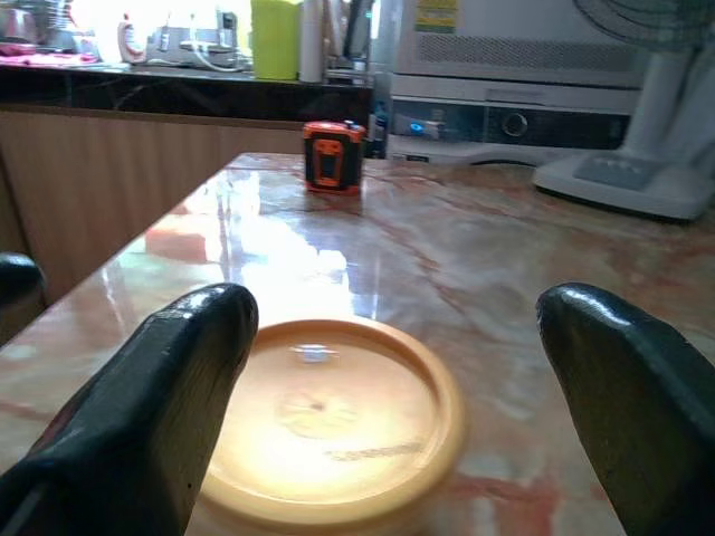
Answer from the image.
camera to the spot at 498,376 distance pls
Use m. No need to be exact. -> 0.30 meters
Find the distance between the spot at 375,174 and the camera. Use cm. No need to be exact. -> 76 centimeters
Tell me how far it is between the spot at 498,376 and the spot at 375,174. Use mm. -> 518 millimeters
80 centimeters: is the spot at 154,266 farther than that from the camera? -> no
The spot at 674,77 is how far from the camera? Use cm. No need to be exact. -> 67 centimeters
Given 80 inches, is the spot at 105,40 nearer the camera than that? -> yes
